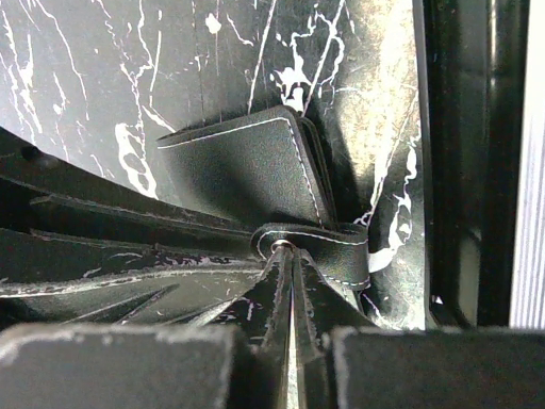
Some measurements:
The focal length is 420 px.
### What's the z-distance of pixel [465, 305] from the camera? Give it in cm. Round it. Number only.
9

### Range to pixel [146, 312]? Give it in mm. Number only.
135

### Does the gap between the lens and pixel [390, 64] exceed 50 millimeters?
Yep.

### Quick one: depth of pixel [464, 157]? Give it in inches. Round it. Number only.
3

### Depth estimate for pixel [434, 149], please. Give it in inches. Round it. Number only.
3

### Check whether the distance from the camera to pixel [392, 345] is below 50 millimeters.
Yep.

